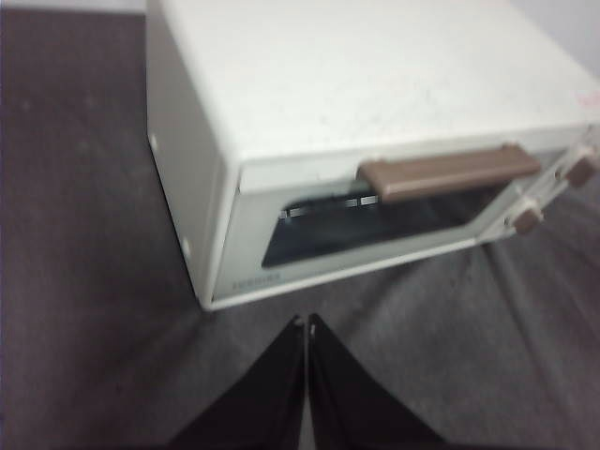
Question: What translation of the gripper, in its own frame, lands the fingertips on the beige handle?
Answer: 8.7 centimetres to the right, then 0.9 centimetres up, then 15.3 centimetres forward.

